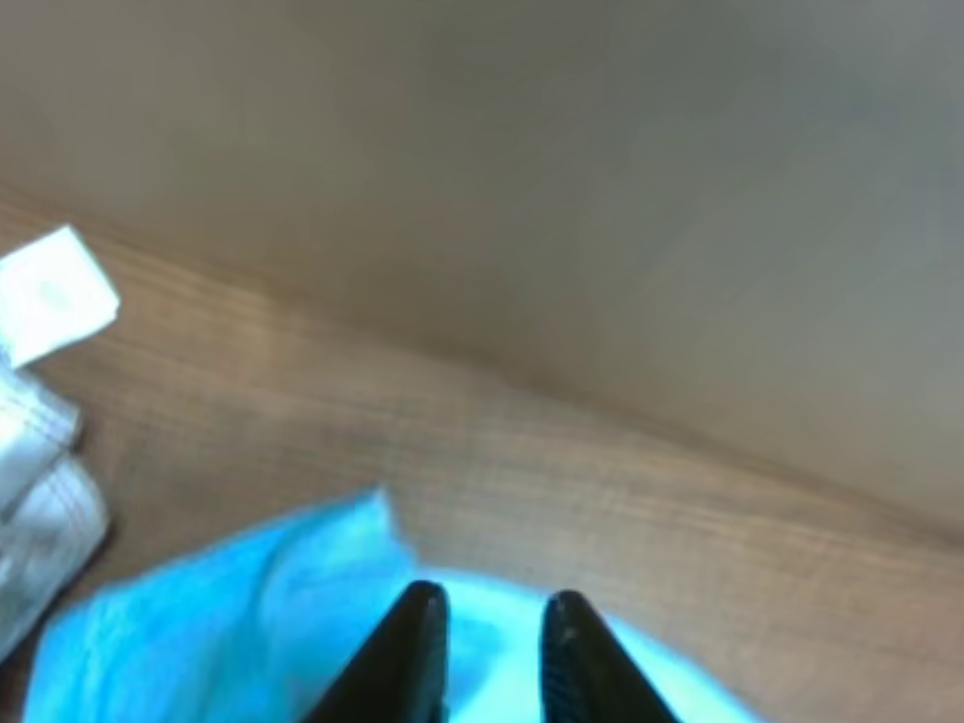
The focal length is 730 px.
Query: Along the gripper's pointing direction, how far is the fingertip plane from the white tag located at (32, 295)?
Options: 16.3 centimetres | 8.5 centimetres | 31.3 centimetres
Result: 16.3 centimetres
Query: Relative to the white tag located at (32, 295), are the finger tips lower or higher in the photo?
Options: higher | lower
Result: lower
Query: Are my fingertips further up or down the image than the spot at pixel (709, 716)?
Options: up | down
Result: up
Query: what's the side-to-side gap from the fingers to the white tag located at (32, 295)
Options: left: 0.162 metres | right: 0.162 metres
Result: left: 0.162 metres
